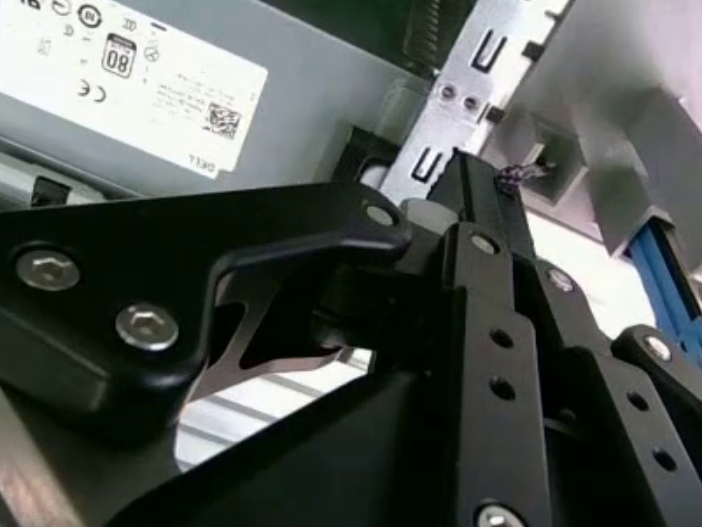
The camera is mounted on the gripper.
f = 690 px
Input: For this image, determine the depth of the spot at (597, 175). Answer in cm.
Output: 37.3 cm
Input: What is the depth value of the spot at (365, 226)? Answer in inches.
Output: 4.3 in
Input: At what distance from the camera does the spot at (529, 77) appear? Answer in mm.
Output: 349 mm
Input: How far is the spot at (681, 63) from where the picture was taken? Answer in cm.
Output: 33.3 cm
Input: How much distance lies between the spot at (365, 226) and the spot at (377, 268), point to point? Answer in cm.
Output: 0.7 cm
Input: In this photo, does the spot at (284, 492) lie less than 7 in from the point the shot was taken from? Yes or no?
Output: yes
